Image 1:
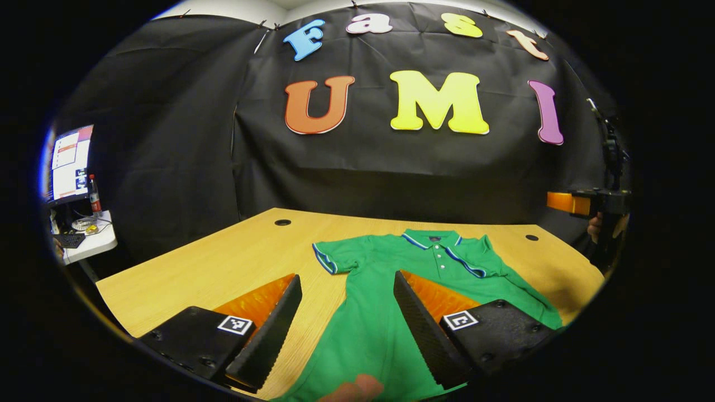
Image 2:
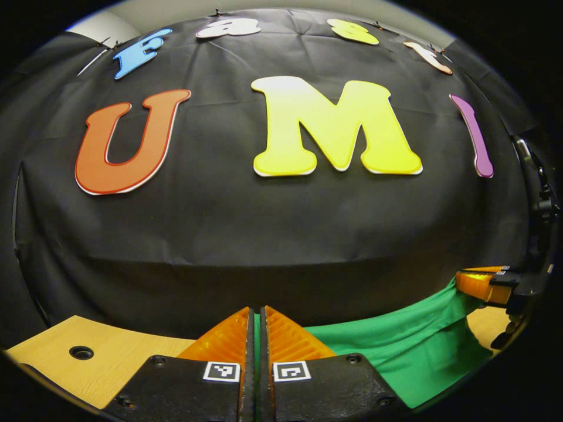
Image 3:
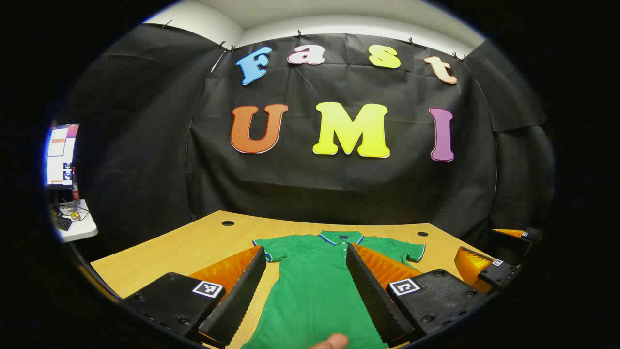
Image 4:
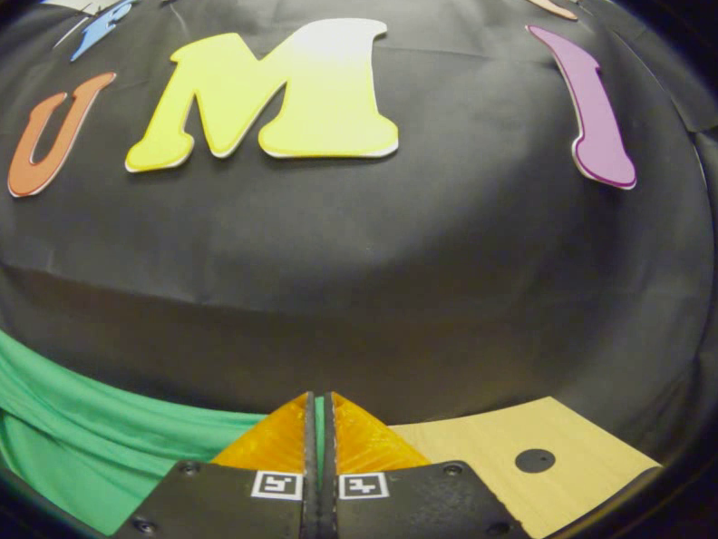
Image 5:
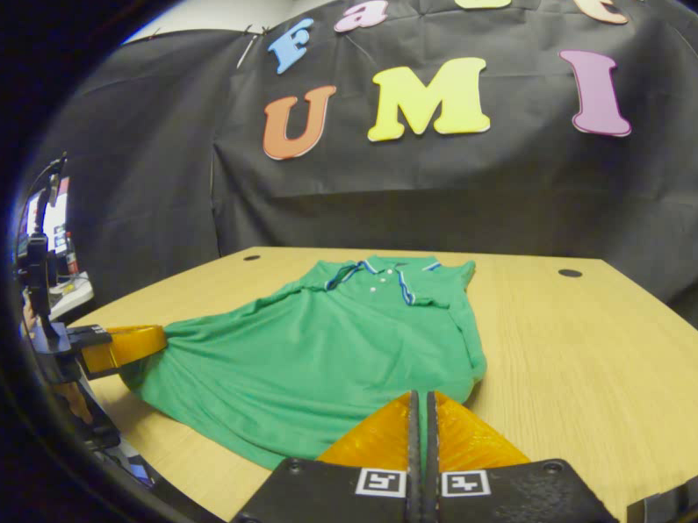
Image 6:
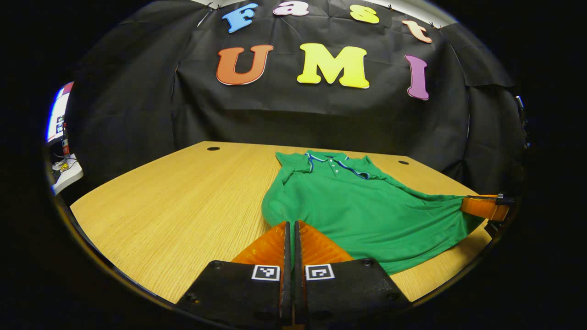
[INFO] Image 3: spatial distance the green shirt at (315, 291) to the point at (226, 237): 36.4 cm.
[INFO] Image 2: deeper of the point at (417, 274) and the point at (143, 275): The point at (417, 274).
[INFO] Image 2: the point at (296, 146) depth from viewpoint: 30.9 cm.
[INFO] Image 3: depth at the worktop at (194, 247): 33.1 cm.
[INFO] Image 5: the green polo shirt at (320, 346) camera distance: 33.6 cm.
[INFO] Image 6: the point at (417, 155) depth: 60.9 cm.
